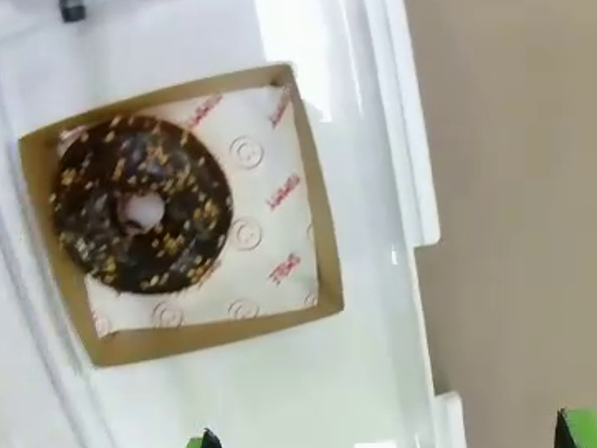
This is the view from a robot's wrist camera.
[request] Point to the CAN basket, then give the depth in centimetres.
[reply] no CAN basket visible
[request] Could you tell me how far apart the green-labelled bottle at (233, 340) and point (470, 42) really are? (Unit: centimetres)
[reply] can't see any green-labelled bottle
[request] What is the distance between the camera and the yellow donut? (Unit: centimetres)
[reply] no yellow donut in this image
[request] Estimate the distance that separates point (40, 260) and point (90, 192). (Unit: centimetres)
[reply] about 6.6 centimeters
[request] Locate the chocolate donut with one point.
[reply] (141, 202)
